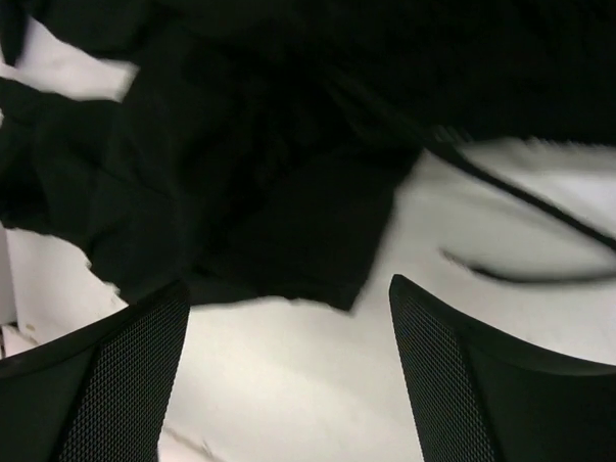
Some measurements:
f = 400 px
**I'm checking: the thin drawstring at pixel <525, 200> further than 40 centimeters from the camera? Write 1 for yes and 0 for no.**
0

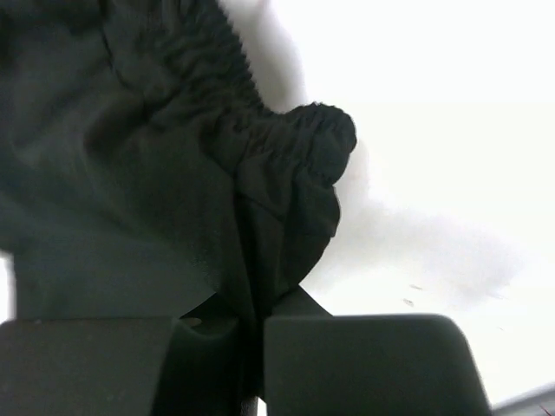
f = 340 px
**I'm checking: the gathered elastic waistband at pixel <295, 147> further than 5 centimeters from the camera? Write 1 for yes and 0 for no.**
1

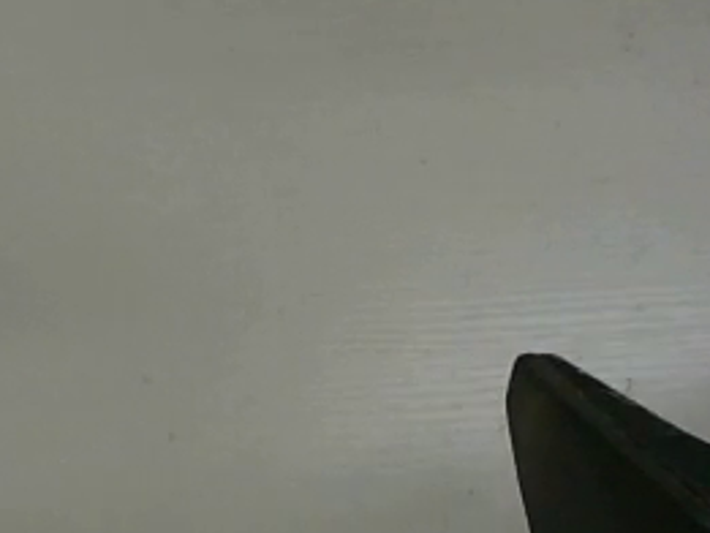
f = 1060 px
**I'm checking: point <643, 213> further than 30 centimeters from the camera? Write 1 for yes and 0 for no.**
1

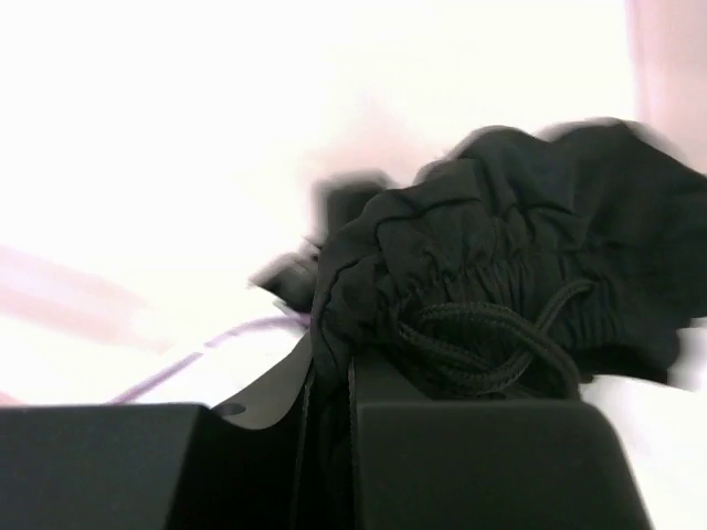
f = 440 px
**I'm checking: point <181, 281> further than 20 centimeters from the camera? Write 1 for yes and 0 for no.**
1

